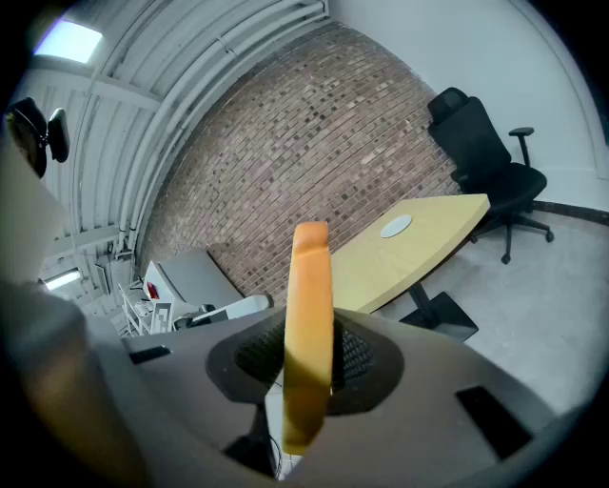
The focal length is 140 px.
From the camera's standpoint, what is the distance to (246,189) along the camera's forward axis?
120.1 cm

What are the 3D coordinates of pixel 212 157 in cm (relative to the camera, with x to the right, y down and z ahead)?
(-95.2, -83.8, 118.3)

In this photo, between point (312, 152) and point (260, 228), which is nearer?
point (312, 152)

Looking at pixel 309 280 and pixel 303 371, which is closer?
pixel 303 371

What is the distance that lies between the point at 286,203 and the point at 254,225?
371mm

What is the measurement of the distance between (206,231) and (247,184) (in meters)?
0.73

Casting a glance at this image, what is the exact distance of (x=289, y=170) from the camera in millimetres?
1098

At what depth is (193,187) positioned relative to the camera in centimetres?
130.4

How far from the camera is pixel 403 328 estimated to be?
6.7 centimetres

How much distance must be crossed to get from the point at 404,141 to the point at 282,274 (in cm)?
157.2

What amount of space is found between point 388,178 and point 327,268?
1.19m

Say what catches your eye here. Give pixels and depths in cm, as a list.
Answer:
- orange-brown crust (308,315): 8.1 cm

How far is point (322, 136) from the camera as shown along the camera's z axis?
98.7 cm

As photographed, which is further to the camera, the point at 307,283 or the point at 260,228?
the point at 260,228

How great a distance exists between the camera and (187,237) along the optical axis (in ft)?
4.88

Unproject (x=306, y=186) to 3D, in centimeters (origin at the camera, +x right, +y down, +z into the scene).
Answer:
(-0.1, -43.4, 110.6)

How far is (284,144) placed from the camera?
105.1 centimetres

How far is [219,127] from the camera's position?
3.581ft
